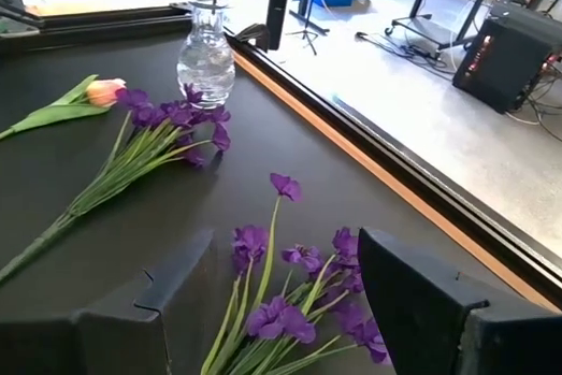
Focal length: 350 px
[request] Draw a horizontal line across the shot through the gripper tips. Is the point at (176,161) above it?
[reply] yes
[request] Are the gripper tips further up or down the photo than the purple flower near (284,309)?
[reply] up
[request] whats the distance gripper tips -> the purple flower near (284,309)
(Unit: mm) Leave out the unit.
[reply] 134
